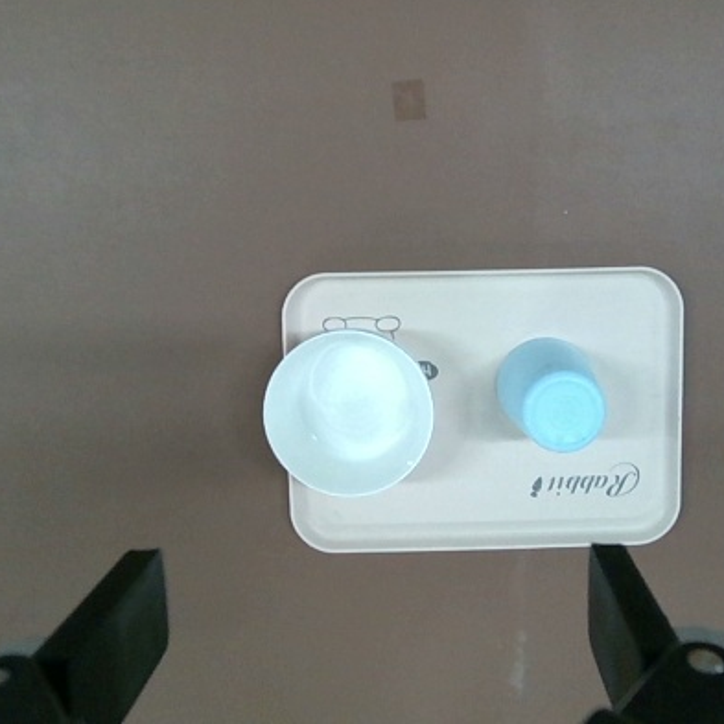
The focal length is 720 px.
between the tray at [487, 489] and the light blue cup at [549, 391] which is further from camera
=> The more distant is the tray.
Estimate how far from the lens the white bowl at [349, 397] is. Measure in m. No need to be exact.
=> Somewhere near 0.54 metres.
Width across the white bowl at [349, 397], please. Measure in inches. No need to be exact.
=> Just about 5 inches.
